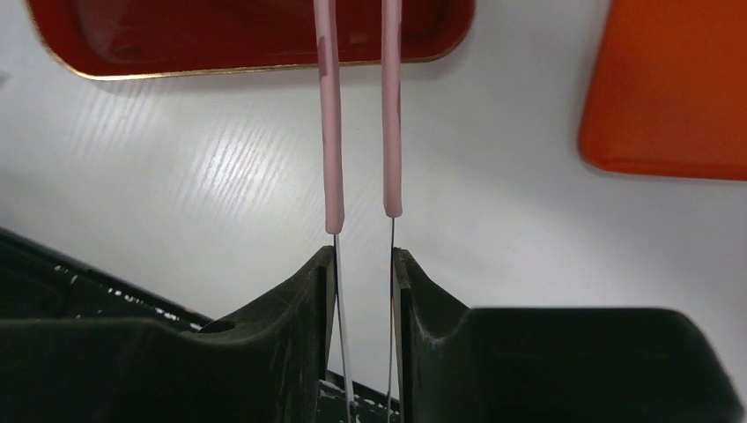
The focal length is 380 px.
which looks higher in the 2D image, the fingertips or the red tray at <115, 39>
The red tray at <115, 39>.
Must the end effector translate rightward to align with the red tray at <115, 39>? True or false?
False.
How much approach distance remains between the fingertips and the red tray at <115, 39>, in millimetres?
Approx. 137 millimetres.
